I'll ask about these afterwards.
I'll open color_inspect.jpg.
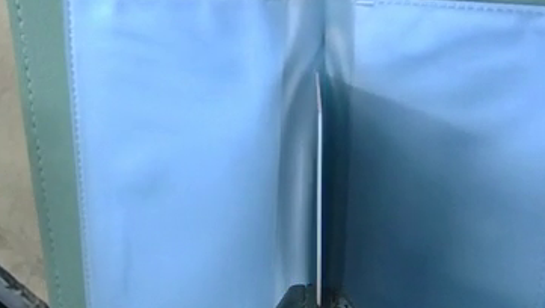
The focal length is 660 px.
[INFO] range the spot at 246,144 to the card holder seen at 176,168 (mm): 20
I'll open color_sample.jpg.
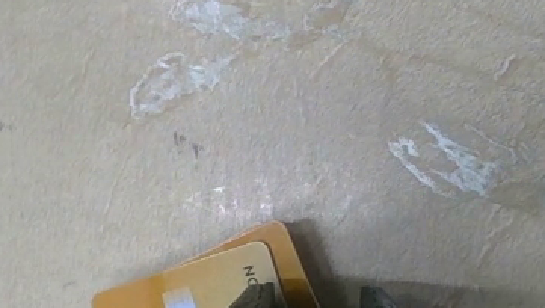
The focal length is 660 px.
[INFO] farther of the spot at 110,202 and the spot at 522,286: spot at 110,202
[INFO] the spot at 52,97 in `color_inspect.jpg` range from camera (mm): 175
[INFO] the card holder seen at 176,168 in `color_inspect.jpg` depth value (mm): 176
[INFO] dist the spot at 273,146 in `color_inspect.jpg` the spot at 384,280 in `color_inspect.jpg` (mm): 45
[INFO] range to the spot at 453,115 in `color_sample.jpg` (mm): 144
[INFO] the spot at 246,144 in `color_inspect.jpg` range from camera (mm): 171
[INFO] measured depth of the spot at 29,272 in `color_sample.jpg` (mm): 196
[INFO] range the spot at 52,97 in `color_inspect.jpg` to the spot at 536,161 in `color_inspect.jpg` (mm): 121
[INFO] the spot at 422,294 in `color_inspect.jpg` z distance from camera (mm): 161
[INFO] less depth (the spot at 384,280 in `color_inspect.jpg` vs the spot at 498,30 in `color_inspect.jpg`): spot at 498,30 in `color_inspect.jpg`
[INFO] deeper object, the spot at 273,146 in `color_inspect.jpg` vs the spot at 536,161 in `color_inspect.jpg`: spot at 273,146 in `color_inspect.jpg`
